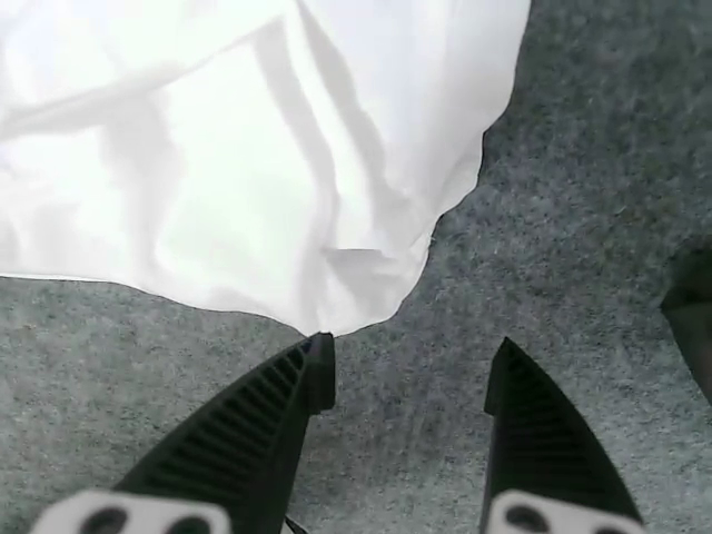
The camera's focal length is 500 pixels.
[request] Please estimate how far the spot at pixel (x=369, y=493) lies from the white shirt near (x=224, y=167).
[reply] The Euclidean distance from the spot at pixel (x=369, y=493) to the white shirt near (x=224, y=167) measures 16.3 centimeters.
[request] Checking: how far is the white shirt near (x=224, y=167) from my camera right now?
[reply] The estimated depth of the white shirt near (x=224, y=167) from the camera is 16.3 centimeters.
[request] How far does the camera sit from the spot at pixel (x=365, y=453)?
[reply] Along the camera's viewing axis, the spot at pixel (x=365, y=453) is 22.4 centimeters out.
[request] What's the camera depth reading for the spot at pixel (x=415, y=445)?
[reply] From the viewpoint of this photo, the spot at pixel (x=415, y=445) is 22.1 centimeters away.
